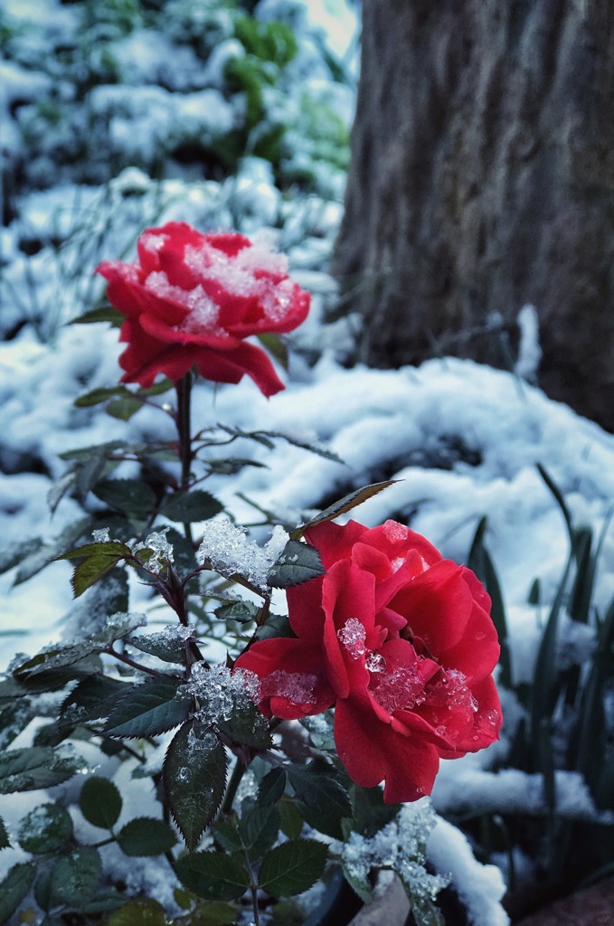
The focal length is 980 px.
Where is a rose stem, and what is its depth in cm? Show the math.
Pixel: (184, 435)
Edge pixels: (184, 376), (190, 543)
Apparent size = √((190 − 184)² + (543 − 376)²) = 167 px
True size ≈ 5.2 cm
Depth = focal length × true size ÷ apparent size = 980 × 5.2 ÷ 167 = 30.5 cm
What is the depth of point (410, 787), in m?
0.201
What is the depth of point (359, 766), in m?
0.200
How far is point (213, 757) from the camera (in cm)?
21.0
